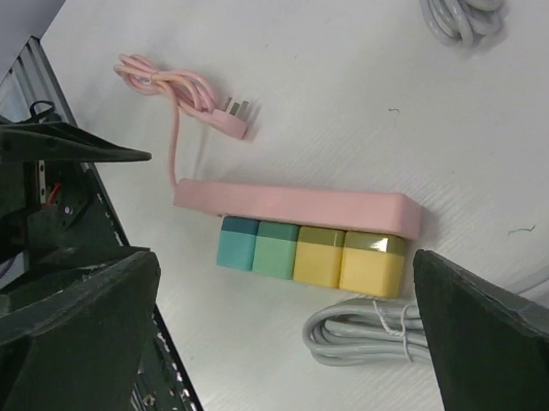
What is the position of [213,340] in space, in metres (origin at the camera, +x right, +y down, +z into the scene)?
(-0.058, 0.127, 0.421)

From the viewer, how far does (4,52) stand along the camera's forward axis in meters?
0.793

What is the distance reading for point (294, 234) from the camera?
1.183ft

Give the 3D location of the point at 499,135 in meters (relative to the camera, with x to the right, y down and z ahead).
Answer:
(0.160, -0.050, 0.311)

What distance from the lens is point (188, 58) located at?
0.530m

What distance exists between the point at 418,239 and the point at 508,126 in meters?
0.102

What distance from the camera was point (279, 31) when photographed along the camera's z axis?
45.4 centimetres

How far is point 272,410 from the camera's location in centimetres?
36.9

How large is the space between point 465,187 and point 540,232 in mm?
57

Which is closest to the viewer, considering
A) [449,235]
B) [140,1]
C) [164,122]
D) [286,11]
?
[449,235]

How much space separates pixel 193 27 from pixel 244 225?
0.280 meters

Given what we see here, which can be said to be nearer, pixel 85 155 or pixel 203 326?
pixel 85 155

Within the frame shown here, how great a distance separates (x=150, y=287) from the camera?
5.64 inches

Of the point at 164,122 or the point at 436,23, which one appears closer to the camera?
the point at 436,23

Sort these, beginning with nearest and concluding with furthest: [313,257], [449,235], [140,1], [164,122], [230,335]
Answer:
[449,235] → [313,257] → [230,335] → [164,122] → [140,1]

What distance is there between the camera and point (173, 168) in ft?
1.604

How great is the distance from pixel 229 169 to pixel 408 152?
0.183 m

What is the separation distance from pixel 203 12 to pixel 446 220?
0.381 meters

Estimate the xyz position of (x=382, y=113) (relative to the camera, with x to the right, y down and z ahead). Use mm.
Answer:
(90, -76, 368)

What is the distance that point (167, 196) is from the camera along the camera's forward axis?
499 millimetres

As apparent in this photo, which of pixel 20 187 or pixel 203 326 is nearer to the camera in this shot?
pixel 20 187

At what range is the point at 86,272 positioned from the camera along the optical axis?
0.348 meters

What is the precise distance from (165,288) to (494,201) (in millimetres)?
328
